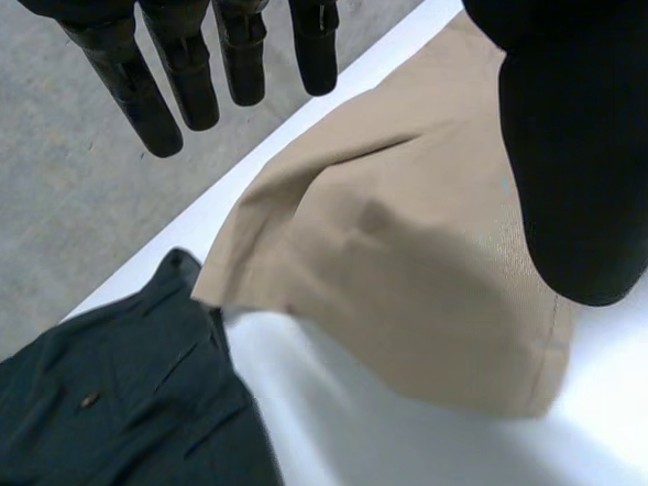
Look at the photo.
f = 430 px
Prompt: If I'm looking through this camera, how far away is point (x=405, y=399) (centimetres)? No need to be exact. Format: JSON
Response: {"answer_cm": 22}

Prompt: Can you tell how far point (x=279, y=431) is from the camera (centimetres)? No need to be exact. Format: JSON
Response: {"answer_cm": 25}

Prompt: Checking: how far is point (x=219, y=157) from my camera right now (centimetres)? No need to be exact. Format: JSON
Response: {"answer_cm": 68}

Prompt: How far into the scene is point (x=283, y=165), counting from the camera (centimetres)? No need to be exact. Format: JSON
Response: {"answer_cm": 32}

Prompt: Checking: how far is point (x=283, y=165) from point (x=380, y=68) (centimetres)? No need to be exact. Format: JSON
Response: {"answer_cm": 39}

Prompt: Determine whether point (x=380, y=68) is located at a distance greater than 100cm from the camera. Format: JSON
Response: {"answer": false}

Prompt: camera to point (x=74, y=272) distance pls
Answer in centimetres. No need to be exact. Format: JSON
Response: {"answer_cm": 63}

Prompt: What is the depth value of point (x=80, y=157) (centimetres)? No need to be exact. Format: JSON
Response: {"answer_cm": 59}

